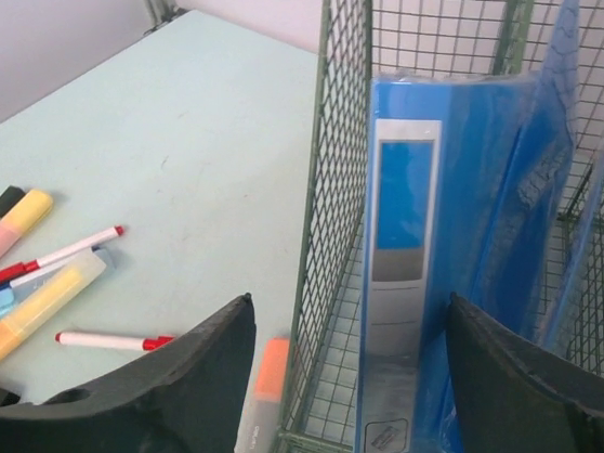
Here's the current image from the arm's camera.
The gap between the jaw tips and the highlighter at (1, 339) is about 32.0 cm.
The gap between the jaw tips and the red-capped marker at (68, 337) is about 29.4 cm.
